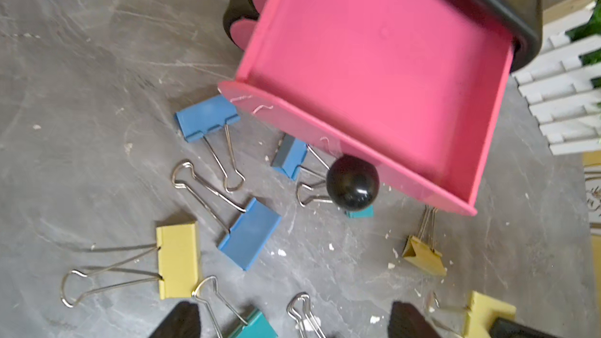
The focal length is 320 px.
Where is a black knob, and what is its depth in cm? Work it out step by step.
Pixel: (352, 178)
Opposite edges: (326, 174), (377, 193)
Span in pixels = sqrt((377 - 326)**2 + (193 - 174)**2) = 54 px
True span ~ 3.0 cm
Depth = focal length * true span / span in pixels = 320 * 3.0 / 54 = 17.8 cm
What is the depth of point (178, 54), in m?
0.285
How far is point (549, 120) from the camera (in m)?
0.519
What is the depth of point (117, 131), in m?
0.254
